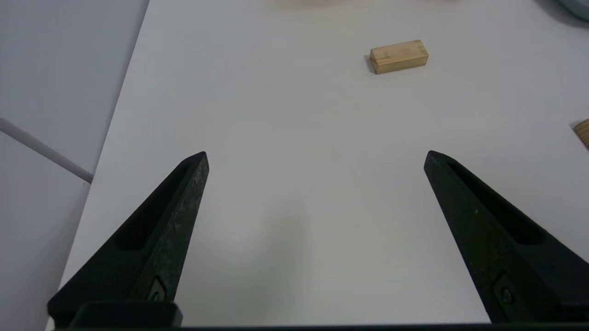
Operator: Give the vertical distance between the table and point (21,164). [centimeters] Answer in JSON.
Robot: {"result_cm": 7.4}
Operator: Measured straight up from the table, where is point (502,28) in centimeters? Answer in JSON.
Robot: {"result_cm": 0.0}
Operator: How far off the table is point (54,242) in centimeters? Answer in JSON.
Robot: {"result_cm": 1.7}
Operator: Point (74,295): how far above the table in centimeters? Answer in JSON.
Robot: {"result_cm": 20.1}
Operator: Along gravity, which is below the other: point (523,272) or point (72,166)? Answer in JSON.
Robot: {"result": "point (72,166)"}
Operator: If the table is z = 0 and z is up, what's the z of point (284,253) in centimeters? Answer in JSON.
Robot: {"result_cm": 0.0}
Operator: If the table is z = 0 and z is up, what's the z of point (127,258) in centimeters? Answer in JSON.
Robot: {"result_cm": 19.5}
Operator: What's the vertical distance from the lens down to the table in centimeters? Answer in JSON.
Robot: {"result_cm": 26.3}
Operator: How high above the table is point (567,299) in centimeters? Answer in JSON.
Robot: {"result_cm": 18.9}
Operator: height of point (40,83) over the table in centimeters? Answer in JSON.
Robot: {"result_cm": 9.1}
